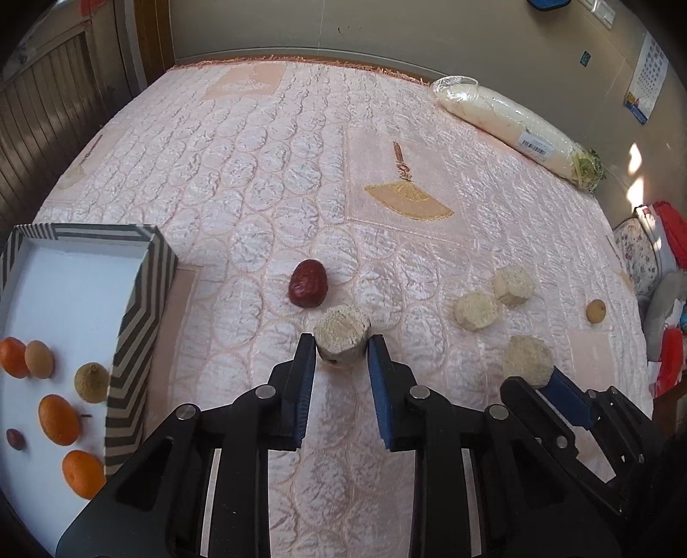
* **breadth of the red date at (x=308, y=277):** 2 centimetres.
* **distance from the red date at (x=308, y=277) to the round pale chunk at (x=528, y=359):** 13 centimetres.
